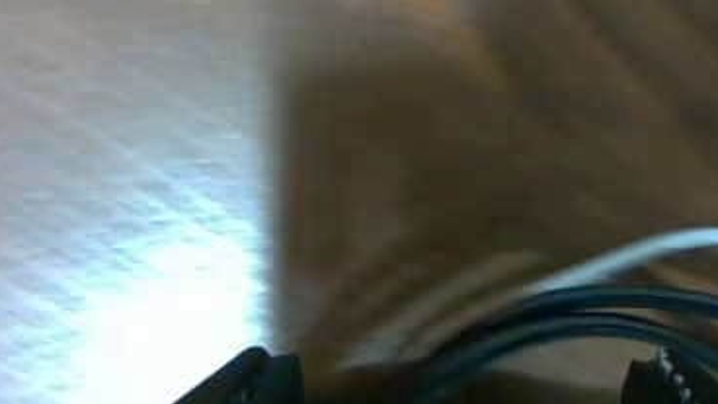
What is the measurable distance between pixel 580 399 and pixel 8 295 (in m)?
0.106

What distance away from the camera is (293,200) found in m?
0.116

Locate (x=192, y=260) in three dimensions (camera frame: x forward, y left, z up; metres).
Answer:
(0.119, 0.029, -0.010)

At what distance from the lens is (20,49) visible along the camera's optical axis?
4.42 inches

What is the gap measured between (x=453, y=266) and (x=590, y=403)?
40mm

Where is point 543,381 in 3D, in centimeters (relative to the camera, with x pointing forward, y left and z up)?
(12.2, -3.6, -3.5)

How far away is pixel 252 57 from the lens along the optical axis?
4.38 inches

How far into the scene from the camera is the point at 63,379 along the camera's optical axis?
0.407 ft

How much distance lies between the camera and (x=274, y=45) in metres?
0.111

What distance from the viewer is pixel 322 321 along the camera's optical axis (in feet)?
0.395

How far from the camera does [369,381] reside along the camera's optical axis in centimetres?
12.3

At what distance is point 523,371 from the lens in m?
0.121

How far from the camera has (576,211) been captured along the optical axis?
0.115 metres

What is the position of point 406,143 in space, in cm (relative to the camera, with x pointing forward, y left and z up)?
(11.3, -0.9, 1.1)

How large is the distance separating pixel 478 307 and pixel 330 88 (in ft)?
0.160

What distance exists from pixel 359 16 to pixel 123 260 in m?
0.059

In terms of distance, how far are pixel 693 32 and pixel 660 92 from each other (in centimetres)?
1.3
